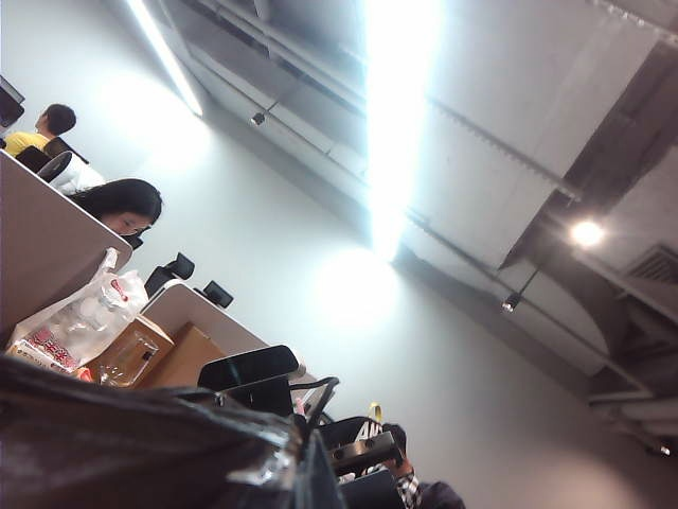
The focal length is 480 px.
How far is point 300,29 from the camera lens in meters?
4.255

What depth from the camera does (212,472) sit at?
0.086 metres

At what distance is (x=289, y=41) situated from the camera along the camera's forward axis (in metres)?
4.251

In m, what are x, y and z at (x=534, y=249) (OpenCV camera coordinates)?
(1.547, -0.052, 4.004)

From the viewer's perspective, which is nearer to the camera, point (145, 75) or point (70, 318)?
point (70, 318)

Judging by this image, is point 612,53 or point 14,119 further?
point 14,119

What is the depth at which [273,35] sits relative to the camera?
4.290m

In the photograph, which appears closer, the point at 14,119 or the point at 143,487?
the point at 143,487

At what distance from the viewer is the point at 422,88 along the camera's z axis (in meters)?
2.790

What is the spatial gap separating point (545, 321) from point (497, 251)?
0.896 m

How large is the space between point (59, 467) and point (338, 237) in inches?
200.22

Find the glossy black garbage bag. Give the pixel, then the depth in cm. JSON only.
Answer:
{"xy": [127, 446], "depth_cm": 8.7}

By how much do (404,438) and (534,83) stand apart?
2.344 m

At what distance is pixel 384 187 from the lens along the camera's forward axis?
4.005 metres

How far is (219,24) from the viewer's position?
5.152 m

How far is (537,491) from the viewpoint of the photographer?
432.0cm

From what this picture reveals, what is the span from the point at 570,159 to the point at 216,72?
3.901 metres

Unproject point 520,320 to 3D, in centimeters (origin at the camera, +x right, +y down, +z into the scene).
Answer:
(171.6, 64.4, 479.4)
